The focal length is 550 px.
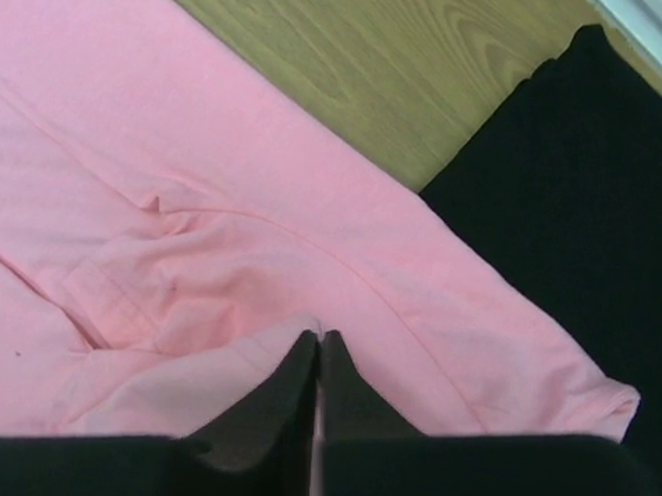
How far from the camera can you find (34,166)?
28.3 cm

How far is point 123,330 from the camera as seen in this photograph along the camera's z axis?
27.8cm

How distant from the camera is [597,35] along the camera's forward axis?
0.881 feet

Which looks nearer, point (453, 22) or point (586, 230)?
point (586, 230)

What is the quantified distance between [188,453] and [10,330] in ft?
0.931

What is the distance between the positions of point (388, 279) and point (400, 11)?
0.496ft

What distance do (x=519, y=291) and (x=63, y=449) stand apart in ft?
0.833

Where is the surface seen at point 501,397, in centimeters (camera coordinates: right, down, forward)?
(7.5, 6.6, 23.9)

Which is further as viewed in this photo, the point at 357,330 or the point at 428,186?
the point at 428,186

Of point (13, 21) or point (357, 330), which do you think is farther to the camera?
point (13, 21)

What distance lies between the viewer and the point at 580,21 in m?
0.312

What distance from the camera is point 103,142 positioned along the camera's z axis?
0.933 feet

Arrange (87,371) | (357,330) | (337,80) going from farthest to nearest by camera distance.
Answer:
(337,80), (87,371), (357,330)

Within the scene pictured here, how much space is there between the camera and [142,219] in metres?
0.282

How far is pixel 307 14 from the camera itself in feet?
0.987

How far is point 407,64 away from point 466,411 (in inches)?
7.26

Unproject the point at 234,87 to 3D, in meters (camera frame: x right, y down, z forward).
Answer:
(-0.049, -0.083, 0.288)

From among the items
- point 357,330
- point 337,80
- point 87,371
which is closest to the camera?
point 357,330

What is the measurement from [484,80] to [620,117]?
0.074 m

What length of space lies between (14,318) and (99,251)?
55 millimetres

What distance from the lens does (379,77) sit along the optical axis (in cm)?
30.2

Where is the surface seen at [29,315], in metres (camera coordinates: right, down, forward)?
(-0.152, 0.034, 0.277)

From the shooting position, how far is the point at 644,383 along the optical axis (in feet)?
0.846
